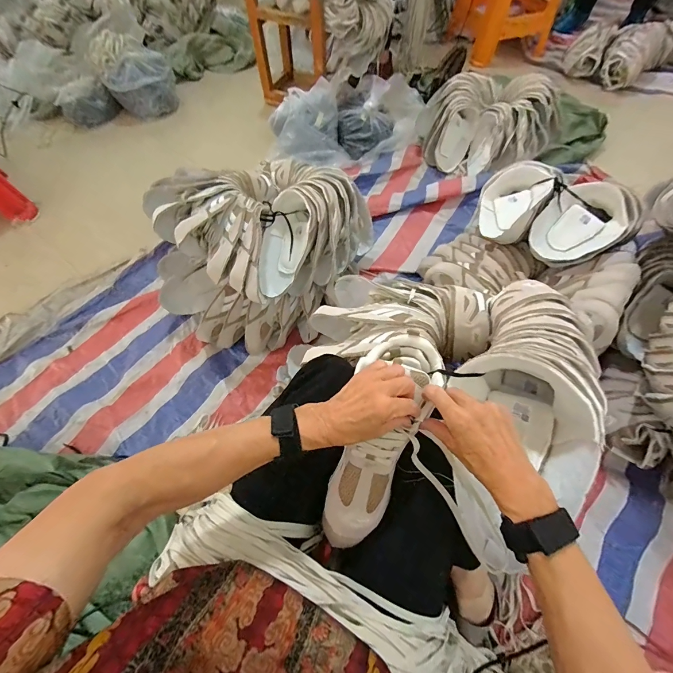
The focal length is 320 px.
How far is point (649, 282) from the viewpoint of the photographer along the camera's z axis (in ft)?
2.324

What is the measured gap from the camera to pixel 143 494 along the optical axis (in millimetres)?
263

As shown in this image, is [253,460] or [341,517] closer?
[253,460]

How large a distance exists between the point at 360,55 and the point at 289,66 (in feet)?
1.236

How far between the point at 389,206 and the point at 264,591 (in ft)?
3.350

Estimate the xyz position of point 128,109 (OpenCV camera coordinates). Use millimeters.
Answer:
(-874, -954, 1352)

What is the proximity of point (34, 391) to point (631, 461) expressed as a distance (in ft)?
4.575

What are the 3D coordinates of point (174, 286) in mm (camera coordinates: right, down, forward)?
(-414, -128, 820)

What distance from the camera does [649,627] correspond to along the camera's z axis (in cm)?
57.9

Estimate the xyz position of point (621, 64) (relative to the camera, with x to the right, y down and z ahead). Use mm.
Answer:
(1127, -1077, 1272)

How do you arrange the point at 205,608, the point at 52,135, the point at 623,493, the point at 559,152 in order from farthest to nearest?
1. the point at 52,135
2. the point at 559,152
3. the point at 623,493
4. the point at 205,608

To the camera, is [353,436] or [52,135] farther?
[52,135]

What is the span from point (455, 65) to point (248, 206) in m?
1.258

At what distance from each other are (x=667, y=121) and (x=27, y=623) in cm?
216.6

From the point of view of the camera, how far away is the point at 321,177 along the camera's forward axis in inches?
30.02

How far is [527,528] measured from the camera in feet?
0.895

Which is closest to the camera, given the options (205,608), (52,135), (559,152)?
(205,608)

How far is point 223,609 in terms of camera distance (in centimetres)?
27.2

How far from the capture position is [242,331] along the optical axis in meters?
0.824

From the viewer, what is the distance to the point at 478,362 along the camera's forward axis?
0.421 meters

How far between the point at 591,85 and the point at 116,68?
1.916 metres

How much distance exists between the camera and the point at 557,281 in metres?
0.768

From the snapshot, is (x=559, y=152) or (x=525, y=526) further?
(x=559, y=152)
